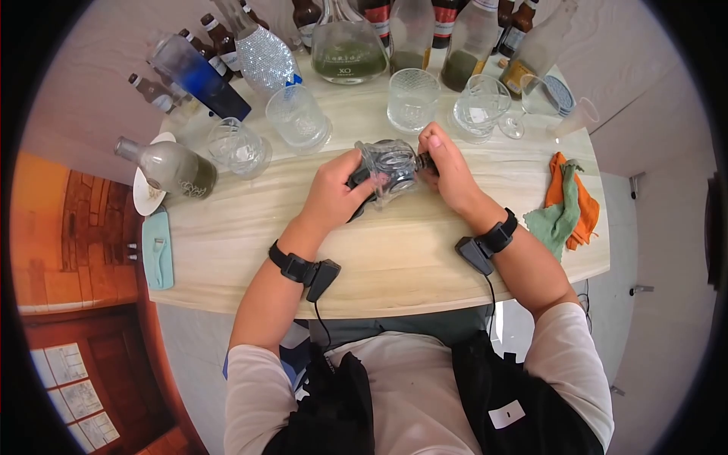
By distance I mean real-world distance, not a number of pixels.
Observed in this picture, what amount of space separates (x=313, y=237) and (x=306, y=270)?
0.052 metres

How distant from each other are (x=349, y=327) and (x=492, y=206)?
1.268ft

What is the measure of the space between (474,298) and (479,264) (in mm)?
72

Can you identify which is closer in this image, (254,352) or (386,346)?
(254,352)

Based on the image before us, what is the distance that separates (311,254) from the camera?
34.4 centimetres

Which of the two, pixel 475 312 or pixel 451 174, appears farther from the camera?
pixel 475 312

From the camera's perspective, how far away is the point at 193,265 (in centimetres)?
40.0

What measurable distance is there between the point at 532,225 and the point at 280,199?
46.3 cm

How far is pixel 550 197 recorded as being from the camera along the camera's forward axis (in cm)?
34.0

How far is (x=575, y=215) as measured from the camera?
30.5 centimetres

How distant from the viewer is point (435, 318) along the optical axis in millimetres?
479

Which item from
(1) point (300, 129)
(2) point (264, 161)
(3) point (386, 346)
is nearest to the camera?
(1) point (300, 129)

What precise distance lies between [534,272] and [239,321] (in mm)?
455

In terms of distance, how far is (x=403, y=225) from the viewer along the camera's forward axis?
14.72 inches

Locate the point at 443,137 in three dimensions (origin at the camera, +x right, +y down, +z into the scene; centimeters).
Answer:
(10.4, -12.9, 29.0)

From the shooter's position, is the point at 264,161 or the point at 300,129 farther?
the point at 264,161

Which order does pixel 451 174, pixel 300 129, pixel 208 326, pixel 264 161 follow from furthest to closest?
1. pixel 208 326
2. pixel 264 161
3. pixel 300 129
4. pixel 451 174

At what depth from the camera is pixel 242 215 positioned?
403mm

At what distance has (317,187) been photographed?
0.981 feet

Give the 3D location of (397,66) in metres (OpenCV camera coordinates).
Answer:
(0.055, -0.301, 0.347)

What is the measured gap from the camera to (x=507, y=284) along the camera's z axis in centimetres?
32.9

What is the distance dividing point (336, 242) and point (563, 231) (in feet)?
1.396

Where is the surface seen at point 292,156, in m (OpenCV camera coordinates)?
(-0.137, -0.139, 0.402)
